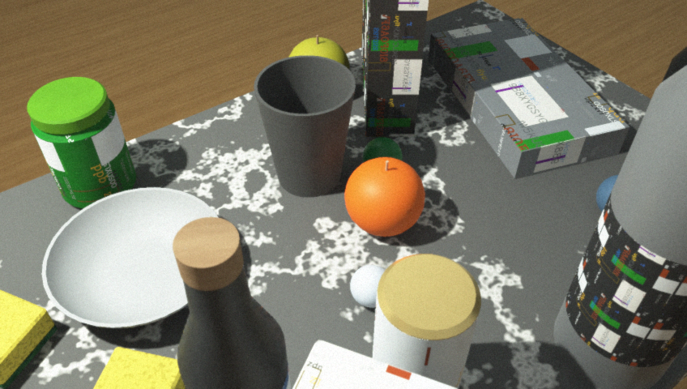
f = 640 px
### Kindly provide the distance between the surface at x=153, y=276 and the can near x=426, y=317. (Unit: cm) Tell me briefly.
The straight-line distance between the surface at x=153, y=276 and the can near x=426, y=317 is 27cm.

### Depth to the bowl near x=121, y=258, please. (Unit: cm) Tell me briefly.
In camera coordinates, the bowl near x=121, y=258 has a depth of 57cm.

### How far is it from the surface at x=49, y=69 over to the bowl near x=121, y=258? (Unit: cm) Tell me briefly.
The distance separating the surface at x=49, y=69 and the bowl near x=121, y=258 is roughly 159cm.

